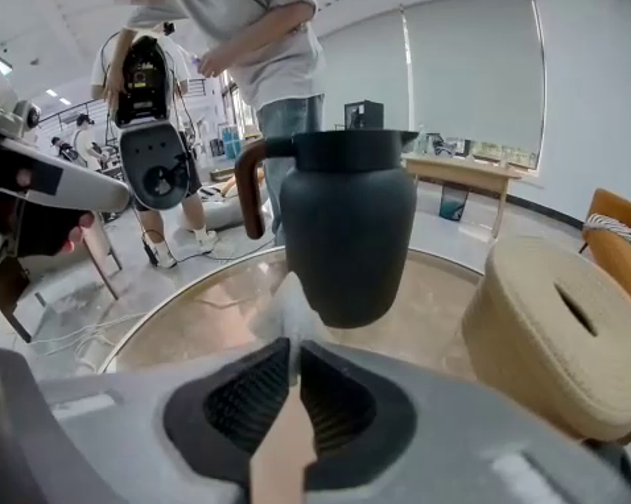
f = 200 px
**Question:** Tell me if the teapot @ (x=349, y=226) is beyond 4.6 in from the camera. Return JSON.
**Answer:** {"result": true}

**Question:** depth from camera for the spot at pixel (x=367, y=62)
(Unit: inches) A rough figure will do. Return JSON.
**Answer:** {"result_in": 98}

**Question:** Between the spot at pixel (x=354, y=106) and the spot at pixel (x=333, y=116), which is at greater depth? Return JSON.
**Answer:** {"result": "spot at pixel (x=333, y=116)"}

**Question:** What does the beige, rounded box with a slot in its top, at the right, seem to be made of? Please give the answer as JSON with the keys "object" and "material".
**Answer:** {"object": "beige rounded box with a slot", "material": "woven fibre or cord"}

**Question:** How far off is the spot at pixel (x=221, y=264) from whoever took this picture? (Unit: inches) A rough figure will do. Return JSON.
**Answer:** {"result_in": 46}

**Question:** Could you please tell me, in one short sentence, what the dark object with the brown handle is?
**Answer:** It is a dark pitcher or jug with a lid and a spout.

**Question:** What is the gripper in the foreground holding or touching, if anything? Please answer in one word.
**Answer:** Tissue

